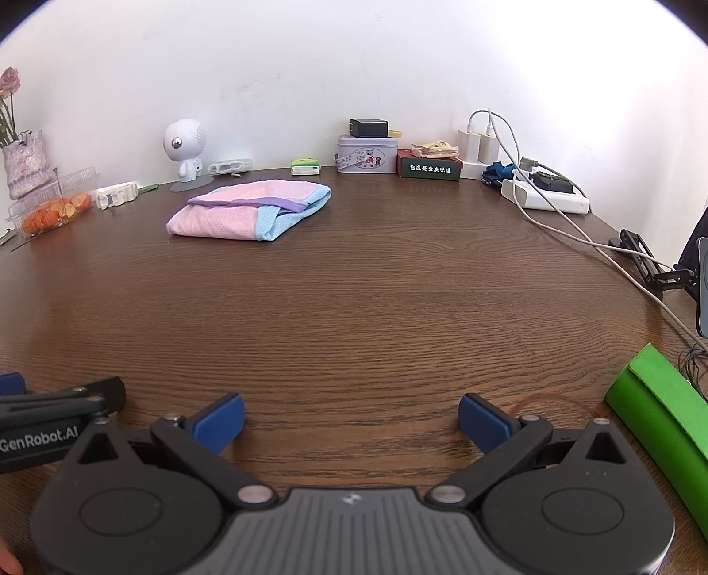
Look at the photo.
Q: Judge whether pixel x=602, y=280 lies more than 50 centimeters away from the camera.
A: No.
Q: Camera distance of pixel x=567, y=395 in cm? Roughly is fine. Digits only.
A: 16
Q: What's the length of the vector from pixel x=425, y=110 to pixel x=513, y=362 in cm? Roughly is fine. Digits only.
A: 54
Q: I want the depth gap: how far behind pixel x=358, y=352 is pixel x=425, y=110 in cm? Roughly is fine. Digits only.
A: 33
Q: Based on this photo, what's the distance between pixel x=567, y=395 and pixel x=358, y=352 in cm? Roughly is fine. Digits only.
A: 13
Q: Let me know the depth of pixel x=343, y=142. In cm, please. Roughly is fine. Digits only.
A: 50
